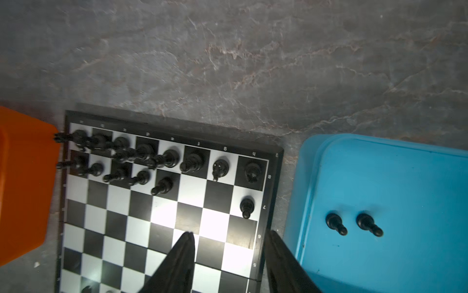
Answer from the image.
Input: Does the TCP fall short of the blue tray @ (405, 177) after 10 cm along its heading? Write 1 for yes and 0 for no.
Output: 0
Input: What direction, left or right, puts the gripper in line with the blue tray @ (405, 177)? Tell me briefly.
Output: I'd say right.
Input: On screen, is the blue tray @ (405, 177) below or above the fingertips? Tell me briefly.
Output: In the image, the blue tray @ (405, 177) is above the fingertips.
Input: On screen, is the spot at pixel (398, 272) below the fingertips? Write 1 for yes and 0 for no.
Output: 1.
